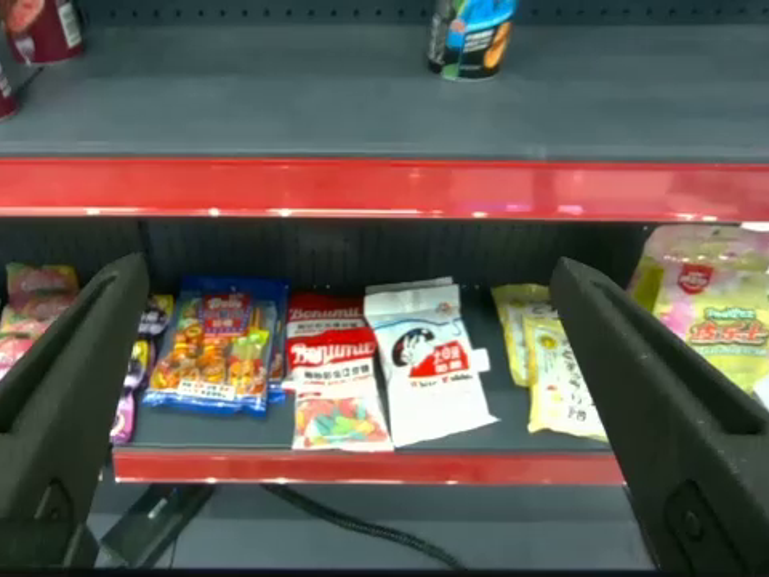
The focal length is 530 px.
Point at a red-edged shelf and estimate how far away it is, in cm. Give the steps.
Pixel: (281, 183)
Opposite edges: (392, 161), (392, 217)
Apparent span = 217 - 161 = 56 px
Physical span ≈ 3.8 cm
Depth = focal length × physical span / apparent span = 530 × 3.8 / 56 = 36.0 cm
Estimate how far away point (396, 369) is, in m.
0.70
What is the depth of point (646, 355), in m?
0.09
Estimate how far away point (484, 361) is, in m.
0.72
